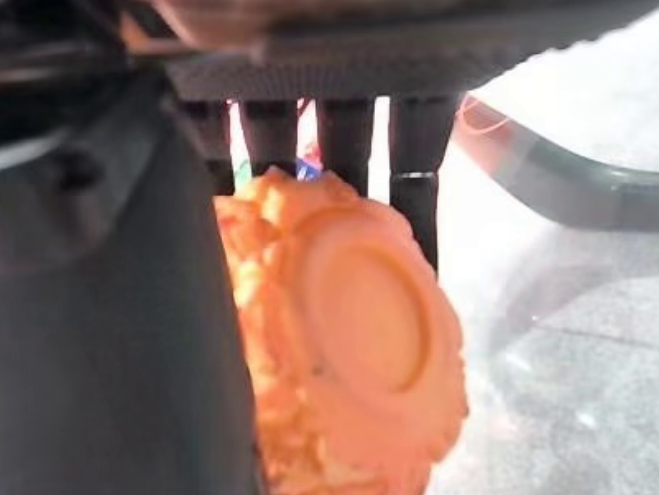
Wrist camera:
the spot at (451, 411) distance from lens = 4.4 inches
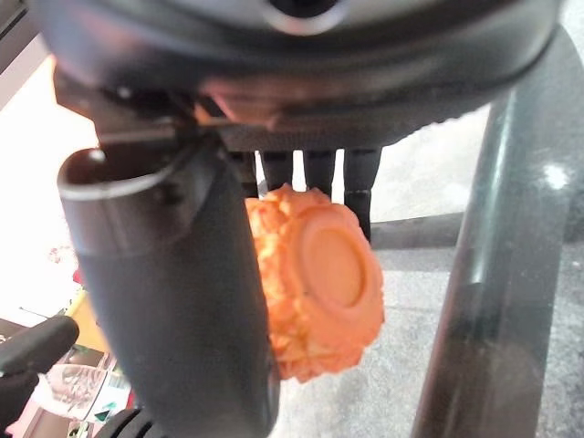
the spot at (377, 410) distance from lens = 18.4 inches
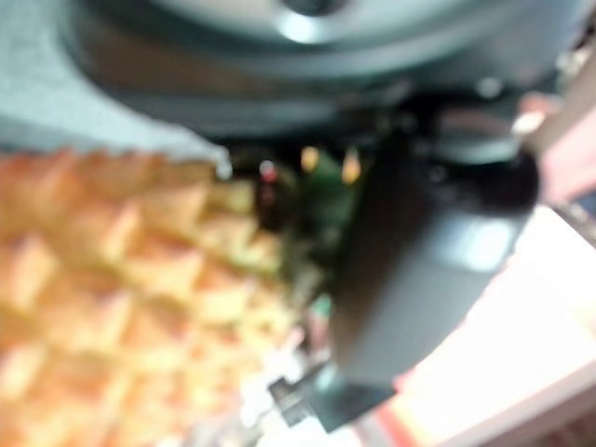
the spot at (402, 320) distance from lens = 2.7 inches
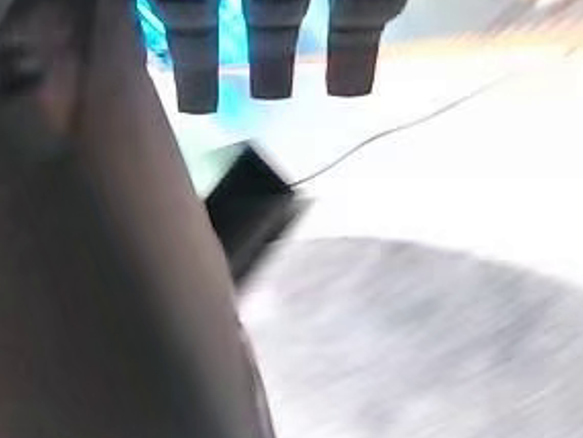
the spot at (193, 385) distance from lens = 3.0 inches
